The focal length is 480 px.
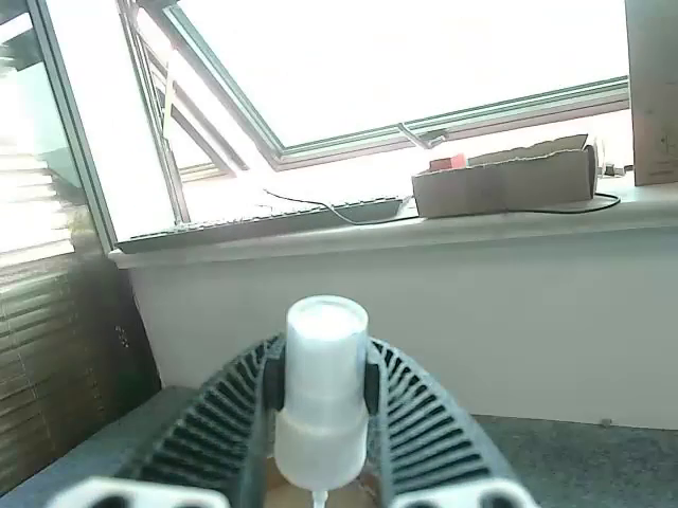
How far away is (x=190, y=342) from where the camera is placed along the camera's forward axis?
0.821m

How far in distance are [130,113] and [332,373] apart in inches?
30.90

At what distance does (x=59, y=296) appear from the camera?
29.14 inches

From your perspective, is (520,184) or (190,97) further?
(190,97)

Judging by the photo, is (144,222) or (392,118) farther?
(392,118)

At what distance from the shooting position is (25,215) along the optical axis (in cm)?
70.4

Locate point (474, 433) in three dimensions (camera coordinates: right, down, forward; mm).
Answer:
(23, 34, 91)

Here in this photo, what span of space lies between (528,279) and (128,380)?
0.678 metres

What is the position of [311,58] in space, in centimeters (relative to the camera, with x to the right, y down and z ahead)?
(-7.4, -37.3, 91.1)

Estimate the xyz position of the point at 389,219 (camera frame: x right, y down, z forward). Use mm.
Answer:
(46, -42, 566)

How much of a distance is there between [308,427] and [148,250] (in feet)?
2.229

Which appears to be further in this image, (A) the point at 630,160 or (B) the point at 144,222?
(B) the point at 144,222

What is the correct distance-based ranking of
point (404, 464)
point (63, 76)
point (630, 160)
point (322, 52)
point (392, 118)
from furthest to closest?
point (392, 118) → point (322, 52) → point (63, 76) → point (630, 160) → point (404, 464)

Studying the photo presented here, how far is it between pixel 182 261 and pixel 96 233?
0.163 meters

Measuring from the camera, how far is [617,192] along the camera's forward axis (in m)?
0.464

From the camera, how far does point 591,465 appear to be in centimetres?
48.5

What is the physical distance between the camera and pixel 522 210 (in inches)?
19.06

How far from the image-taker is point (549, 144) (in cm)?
51.4

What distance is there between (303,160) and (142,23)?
1.322 ft

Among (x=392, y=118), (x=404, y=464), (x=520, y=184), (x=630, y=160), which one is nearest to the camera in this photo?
(x=404, y=464)

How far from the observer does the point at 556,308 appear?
0.523 m

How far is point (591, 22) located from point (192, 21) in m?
0.687

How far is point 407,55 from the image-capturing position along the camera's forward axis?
85.7 cm
